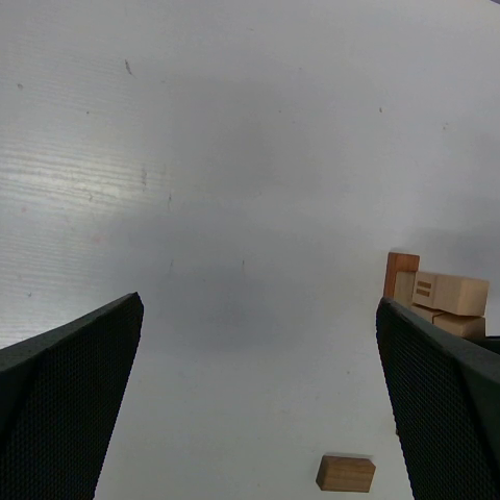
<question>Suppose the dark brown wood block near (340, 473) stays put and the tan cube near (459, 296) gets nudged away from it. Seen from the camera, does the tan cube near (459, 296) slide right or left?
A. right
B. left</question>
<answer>A</answer>
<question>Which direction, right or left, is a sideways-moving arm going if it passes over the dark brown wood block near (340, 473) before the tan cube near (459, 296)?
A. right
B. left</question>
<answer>A</answer>
